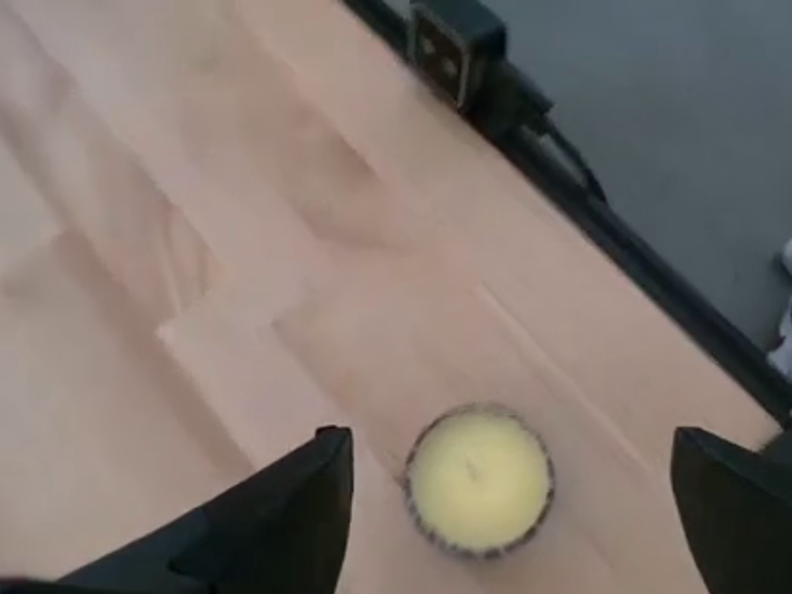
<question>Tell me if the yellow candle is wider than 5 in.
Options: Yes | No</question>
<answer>No</answer>
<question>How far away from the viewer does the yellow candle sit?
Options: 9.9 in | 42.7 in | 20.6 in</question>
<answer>9.9 in</answer>
